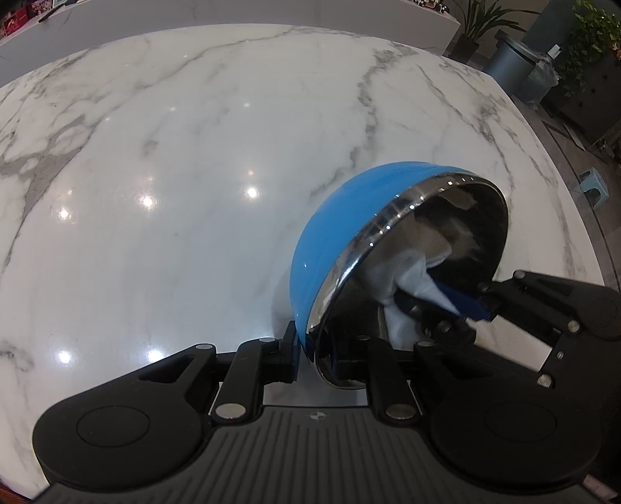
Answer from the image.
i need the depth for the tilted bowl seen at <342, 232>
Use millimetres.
100 mm.
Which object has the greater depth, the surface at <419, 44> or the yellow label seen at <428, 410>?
I can't spot any yellow label.
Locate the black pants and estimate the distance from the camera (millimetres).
No black pants in view, so I can't say.
